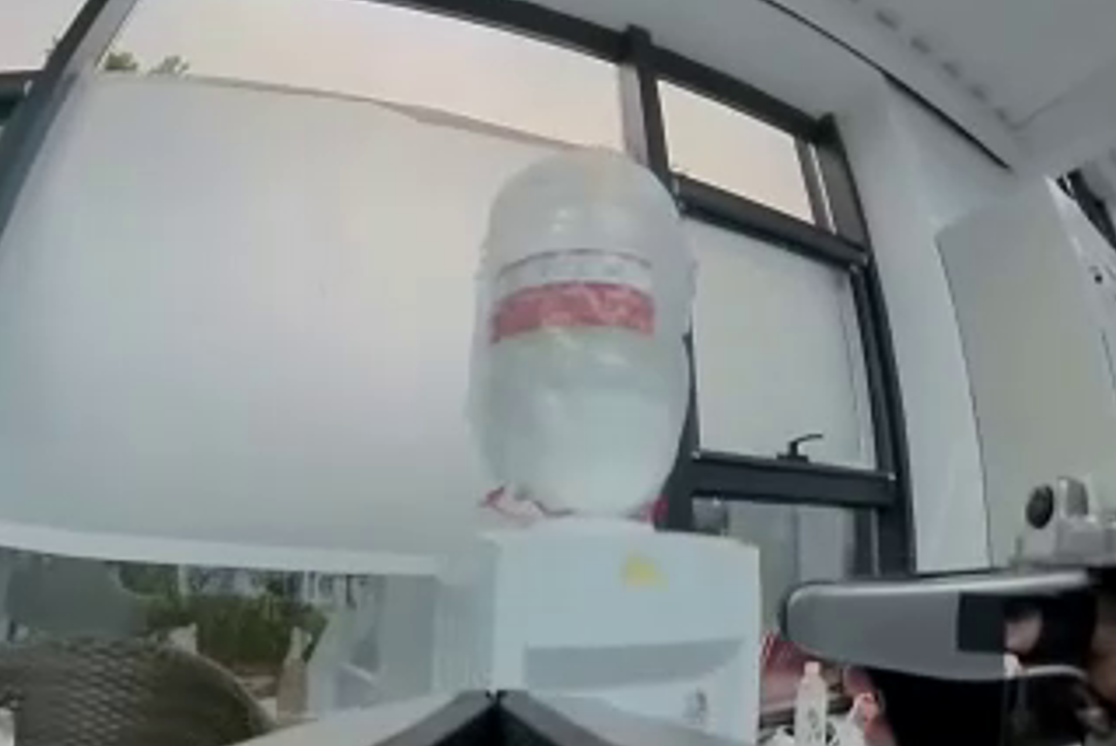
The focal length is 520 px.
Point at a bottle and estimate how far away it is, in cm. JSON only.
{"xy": [585, 267], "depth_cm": 56.9}
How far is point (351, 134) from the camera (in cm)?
120.6
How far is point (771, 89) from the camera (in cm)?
167.2
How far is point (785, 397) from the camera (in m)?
1.406
